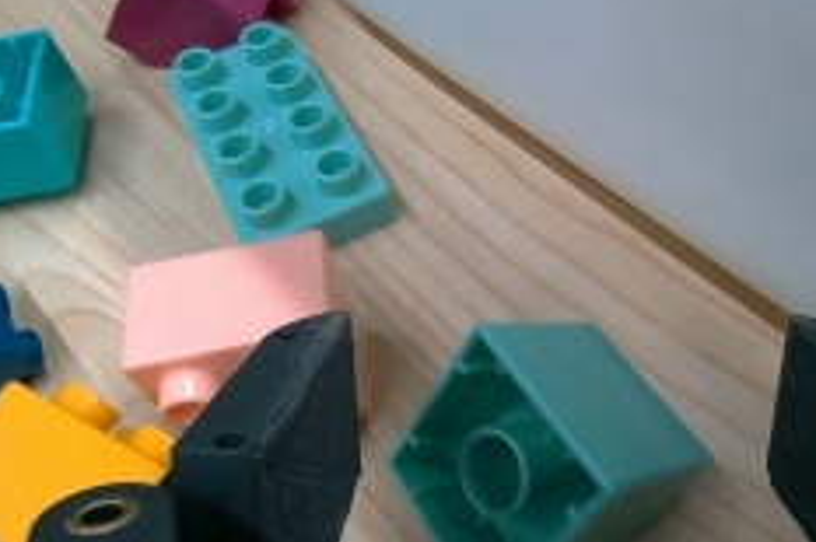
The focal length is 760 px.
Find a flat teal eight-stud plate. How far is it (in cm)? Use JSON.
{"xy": [278, 131], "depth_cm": 16.6}
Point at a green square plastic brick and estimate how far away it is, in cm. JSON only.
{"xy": [541, 459], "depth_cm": 11.0}
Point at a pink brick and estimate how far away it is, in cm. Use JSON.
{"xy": [229, 323], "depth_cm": 11.3}
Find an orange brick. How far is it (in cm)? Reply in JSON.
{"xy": [33, 459], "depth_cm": 10.4}
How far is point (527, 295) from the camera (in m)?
0.149
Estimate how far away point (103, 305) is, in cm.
15.6
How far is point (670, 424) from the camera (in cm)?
12.6
